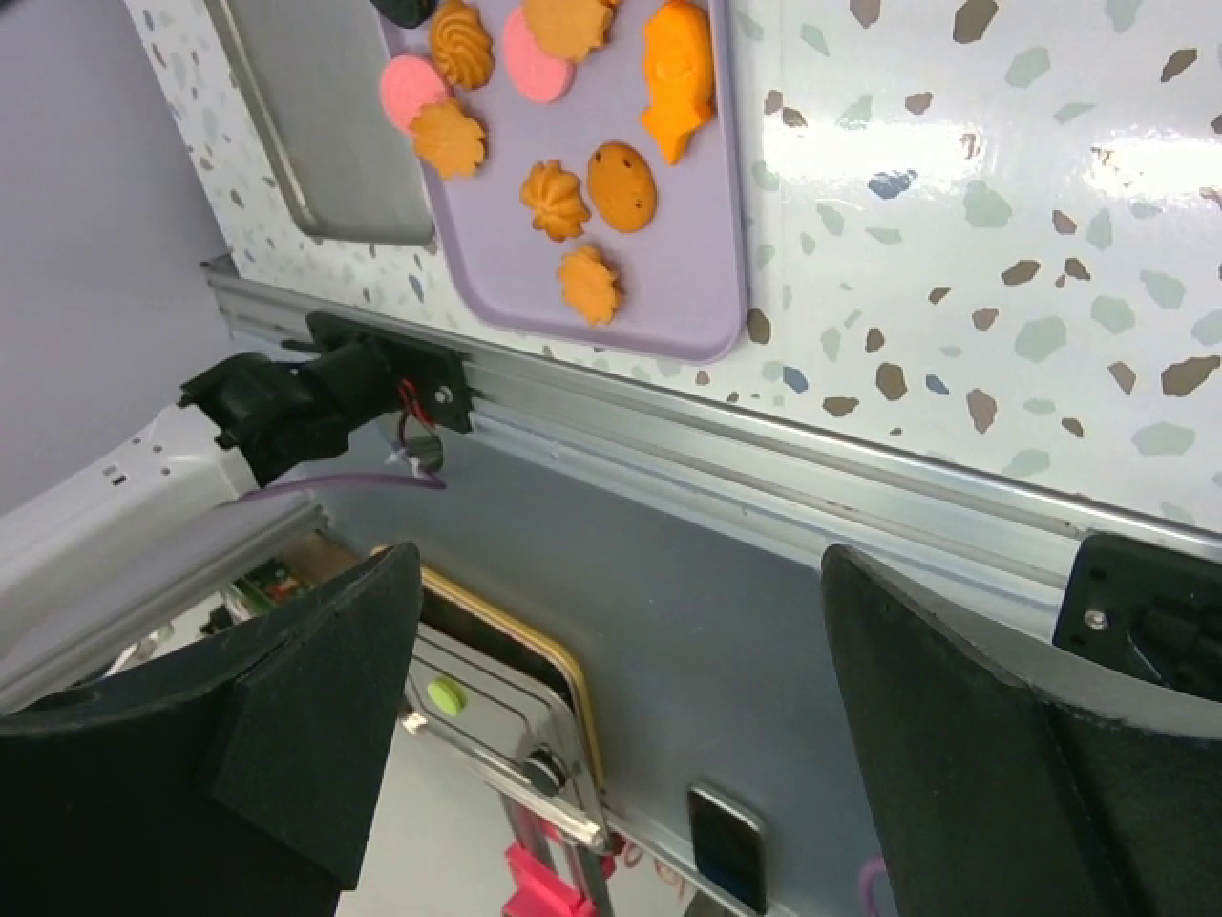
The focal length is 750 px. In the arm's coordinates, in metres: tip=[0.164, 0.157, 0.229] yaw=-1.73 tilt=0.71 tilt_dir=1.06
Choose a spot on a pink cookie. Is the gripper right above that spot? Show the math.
Pink cookie: pixel (413, 85)
Going straight down, the gripper lands at: (987, 242)
Gap right in the image ≈ -0.313 m
Gap up in the image ≈ 0.026 m
Image right, in the arm's axes = (cos(yaw), sin(yaw)) = (cos(-1.73), sin(-1.73)) = (-0.159, -0.987)
Image up, in the arm's axes = (-sin(yaw), cos(yaw)) = (0.987, -0.159)
Move = gap right × image right + gap up × image up = -0.313 × (-0.159, -0.987) + 0.026 × (0.987, -0.159) = (0.075, 0.305) m
New position = tip + move = (0.164, 0.157) + (0.075, 0.305) = (0.239, 0.462) m
Length of the move = √(0.075² + 0.305²) = 0.314 m
Lined up (within 0.02 m)? 0.314 ≥ 0.02, so no
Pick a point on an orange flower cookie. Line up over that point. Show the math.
Orange flower cookie: pixel (592, 295)
Going straight down, the gripper lands at: (987, 242)
Gap right in the image ≈ -0.189 m
Gap up in the image ≈ -0.068 m
Image right, in the arm's axes = (cos(yaw), sin(yaw)) = (cos(-1.73), sin(-1.73)) = (-0.159, -0.987)
Image up, in the arm's axes = (-sin(yaw), cos(yaw)) = (0.987, -0.159)
Move = gap right × image right + gap up × image up = -0.189 × (-0.159, -0.987) + (-0.068) × (0.987, -0.159) = (-0.037, 0.197) m
New position = tip + move = (0.164, 0.157) + (-0.037, 0.197) = (0.127, 0.354) m
Length of the move = √((-0.037)² + 0.197²) = 0.200 m
Lined up already (within 0.02 m)? 0.200 ≥ 0.02, so no
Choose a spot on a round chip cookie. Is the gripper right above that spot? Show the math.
Round chip cookie: pixel (621, 186)
Going straight down, the gripper lands at: (987, 242)
Gap right in the image ≈ -0.172 m
Gap up in the image ≈ -0.007 m, after correcting for the viewing angle (in raw pixels, the point is above the landing spot)
Image right, in the arm's axes = (cos(yaw), sin(yaw)) = (cos(-1.73), sin(-1.73)) = (-0.159, -0.987)
Image up, in the arm's axes = (-sin(yaw), cos(yaw)) = (0.987, -0.159)
Move = gap right × image right + gap up × image up = -0.172 × (-0.159, -0.987) + (-0.007) × (0.987, -0.159) = (0.020, 0.171) m
New position = tip + move = (0.164, 0.157) + (0.020, 0.171) = (0.184, 0.328) m
Length of the move = √(0.020² + 0.171²) = 0.172 m
Lined up (within 0.02 m)? 0.172 ≥ 0.02, so no
